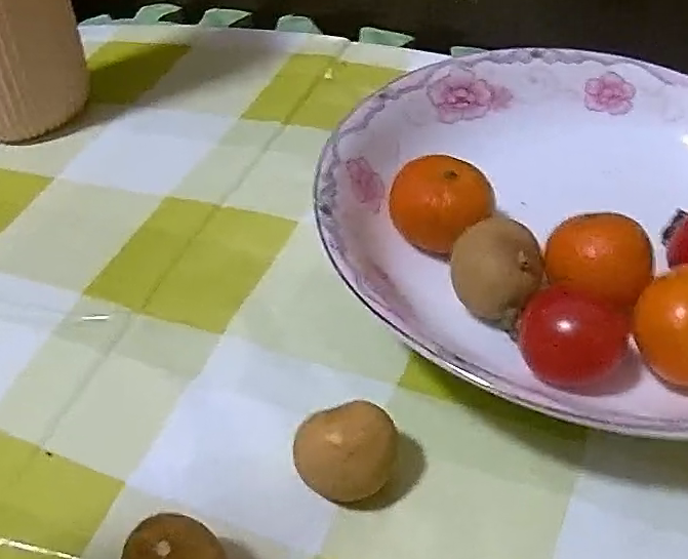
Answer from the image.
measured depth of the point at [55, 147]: 31.9 cm
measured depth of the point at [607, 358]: 18.6 cm
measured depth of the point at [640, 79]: 27.9 cm
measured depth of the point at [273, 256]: 25.6 cm
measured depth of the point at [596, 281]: 20.1 cm
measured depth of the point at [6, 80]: 29.9 cm
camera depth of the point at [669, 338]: 18.7 cm
